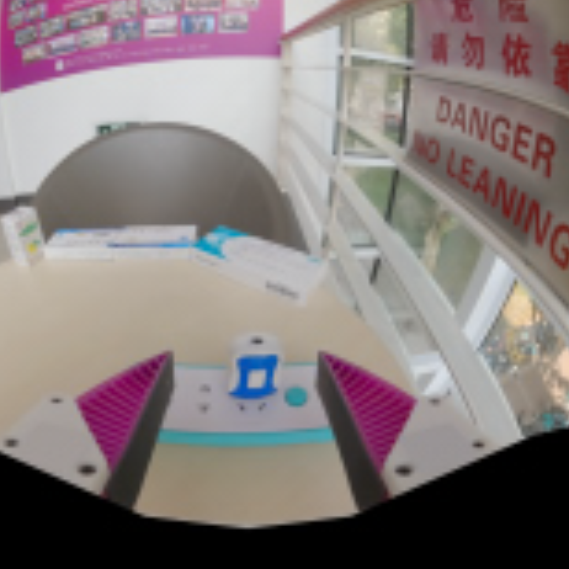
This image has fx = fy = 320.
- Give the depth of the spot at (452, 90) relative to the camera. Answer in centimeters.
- It's about 33.3 centimeters away.
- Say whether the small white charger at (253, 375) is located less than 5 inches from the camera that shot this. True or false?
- False.
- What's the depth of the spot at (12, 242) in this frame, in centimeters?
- Roughly 32.6 centimeters from the viewpoint.
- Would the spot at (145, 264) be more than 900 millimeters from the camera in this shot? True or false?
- False.
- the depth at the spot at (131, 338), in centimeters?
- Close to 28.9 centimeters.
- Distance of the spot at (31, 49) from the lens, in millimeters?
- Roughly 1256 millimeters.
